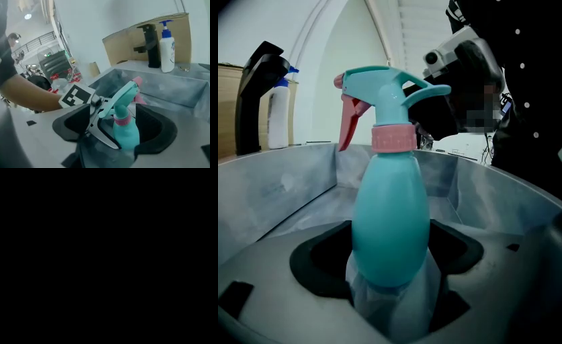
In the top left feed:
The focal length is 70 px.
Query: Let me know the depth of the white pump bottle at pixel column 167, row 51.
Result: 138 millimeters.
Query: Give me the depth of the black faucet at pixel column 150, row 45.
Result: 140 millimeters.
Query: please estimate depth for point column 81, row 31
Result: 723 millimeters.
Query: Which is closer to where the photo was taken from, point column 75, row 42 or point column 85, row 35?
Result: Point column 85, row 35.
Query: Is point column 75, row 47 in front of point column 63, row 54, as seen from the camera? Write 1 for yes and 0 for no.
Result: 0
